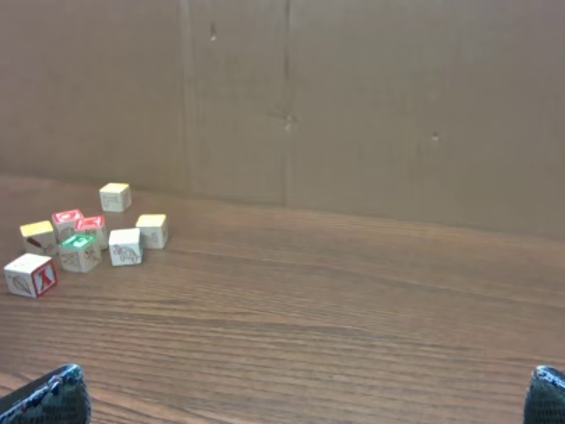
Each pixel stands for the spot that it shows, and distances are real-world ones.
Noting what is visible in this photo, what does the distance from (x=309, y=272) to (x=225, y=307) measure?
104 mm

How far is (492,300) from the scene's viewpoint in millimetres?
441

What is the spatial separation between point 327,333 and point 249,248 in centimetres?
17.4

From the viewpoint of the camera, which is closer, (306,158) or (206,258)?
(206,258)

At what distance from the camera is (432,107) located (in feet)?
1.80

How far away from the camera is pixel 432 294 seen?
0.45m

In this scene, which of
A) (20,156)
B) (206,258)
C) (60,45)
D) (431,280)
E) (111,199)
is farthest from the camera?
(20,156)

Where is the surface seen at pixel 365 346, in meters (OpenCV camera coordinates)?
(0.071, 0.114, 0.380)

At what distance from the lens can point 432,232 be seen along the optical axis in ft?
1.89

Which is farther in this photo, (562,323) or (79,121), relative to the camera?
(79,121)

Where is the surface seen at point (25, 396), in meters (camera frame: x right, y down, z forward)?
(-0.043, 0.031, 0.078)

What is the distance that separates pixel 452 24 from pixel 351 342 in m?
0.37

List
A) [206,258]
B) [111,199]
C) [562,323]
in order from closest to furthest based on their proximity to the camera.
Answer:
[562,323], [206,258], [111,199]

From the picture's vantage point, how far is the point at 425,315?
1.374 feet

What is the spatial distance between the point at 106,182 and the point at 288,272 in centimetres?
38.9

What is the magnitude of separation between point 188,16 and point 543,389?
0.61 m

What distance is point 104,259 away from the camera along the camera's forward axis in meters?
0.51

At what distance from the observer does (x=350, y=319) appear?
1.353 feet

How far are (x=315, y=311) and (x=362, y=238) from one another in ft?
0.55

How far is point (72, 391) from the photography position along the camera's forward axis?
9.0 centimetres

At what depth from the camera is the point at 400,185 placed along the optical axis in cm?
59.6

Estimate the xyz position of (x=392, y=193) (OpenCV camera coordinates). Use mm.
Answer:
(148, -24, 603)

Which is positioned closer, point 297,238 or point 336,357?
point 336,357
